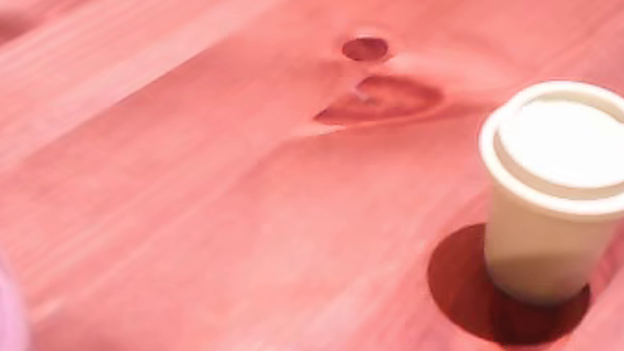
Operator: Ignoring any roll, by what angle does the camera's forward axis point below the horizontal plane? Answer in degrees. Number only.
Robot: 43
